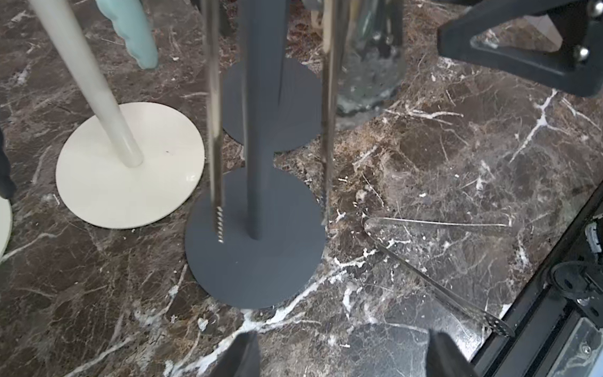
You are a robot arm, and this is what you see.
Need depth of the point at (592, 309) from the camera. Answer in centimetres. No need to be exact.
37 cm

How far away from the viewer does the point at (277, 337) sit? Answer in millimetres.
350 mm

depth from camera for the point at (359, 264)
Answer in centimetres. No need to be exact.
38 cm

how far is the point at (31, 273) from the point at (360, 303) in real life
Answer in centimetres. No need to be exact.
30 cm

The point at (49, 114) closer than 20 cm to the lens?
No

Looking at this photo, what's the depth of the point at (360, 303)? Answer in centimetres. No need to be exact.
37 cm

